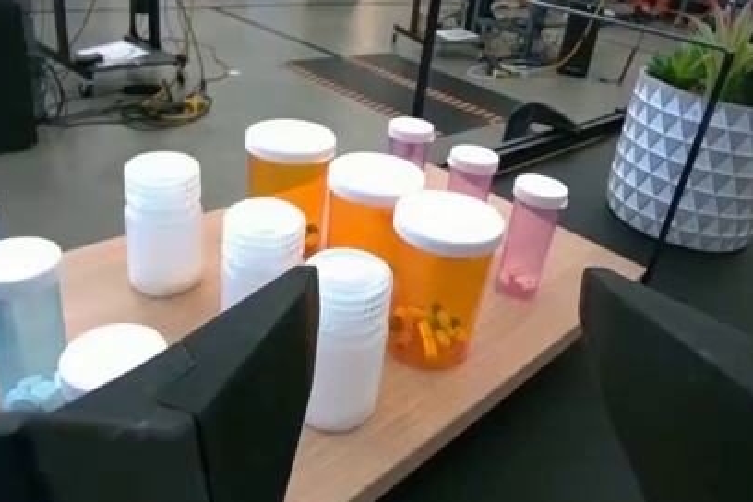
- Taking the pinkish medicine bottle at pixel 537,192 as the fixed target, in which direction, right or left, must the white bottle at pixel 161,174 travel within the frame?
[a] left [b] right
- [b] right
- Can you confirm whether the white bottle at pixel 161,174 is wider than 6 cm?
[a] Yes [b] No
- [b] No
